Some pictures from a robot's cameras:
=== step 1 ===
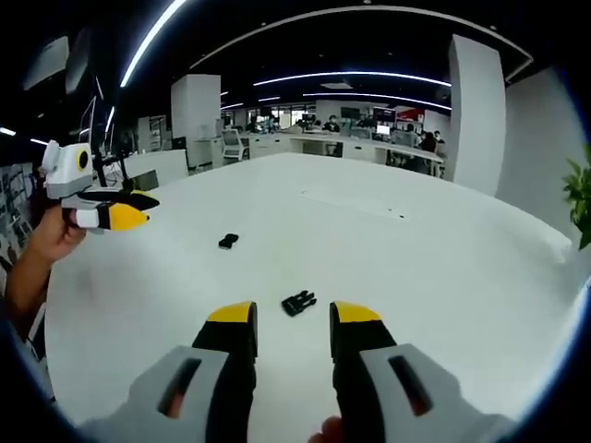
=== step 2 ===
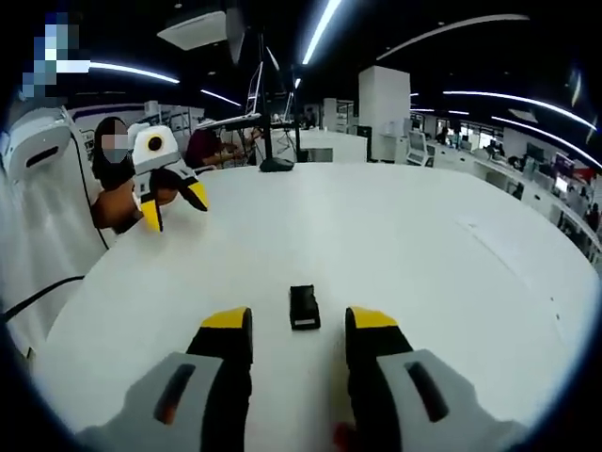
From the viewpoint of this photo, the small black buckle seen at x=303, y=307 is 13.9 cm away.
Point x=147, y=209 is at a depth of 19.2 cm.
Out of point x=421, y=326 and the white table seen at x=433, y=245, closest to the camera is point x=421, y=326.
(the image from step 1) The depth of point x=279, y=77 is 417.9 cm.
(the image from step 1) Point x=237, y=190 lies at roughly 48.1 cm from the camera.
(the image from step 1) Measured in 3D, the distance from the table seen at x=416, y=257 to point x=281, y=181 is 41.3 cm.
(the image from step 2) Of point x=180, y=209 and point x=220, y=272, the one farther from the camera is point x=180, y=209.
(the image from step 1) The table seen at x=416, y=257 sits 23.4 cm from the camera.
